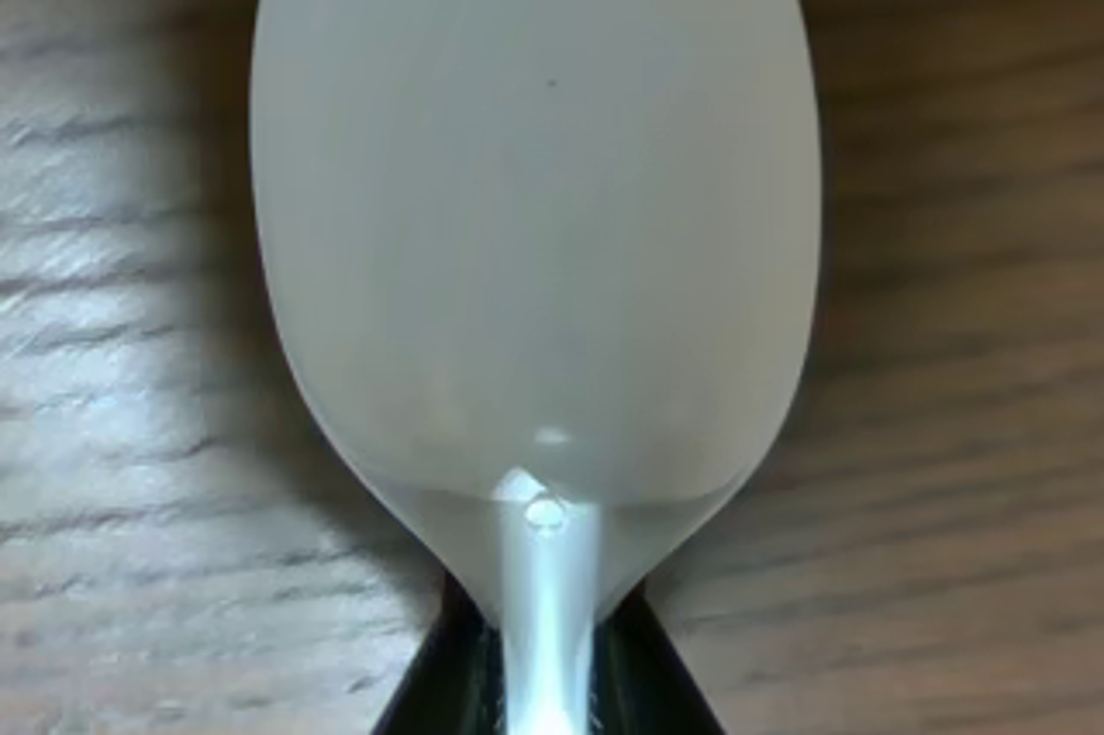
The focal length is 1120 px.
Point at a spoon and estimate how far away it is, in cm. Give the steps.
Pixel: (536, 94)
Edge pixels: (270, 282), (815, 282)
Size in the image = 815 - 270 = 545 px
True size ~ 3.9 cm
Depth = focal length * true size / size in the image = 1120 * 3.9 / 545 = 8.0 cm
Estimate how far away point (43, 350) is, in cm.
8.0
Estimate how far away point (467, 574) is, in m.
0.093
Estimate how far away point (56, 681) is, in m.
0.095
